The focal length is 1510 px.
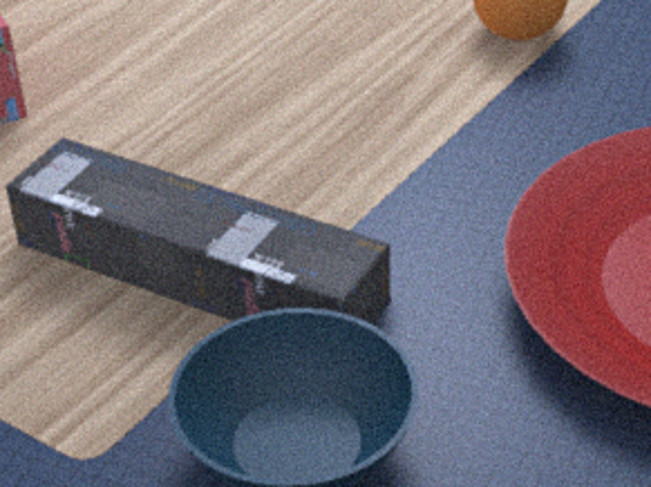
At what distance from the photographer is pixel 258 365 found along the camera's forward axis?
707 mm

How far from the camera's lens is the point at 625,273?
768mm

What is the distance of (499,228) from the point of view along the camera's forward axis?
2.644 ft

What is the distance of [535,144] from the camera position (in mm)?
865

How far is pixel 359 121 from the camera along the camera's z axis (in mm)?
887

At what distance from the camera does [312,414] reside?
0.698 metres

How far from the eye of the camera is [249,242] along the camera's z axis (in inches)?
29.13
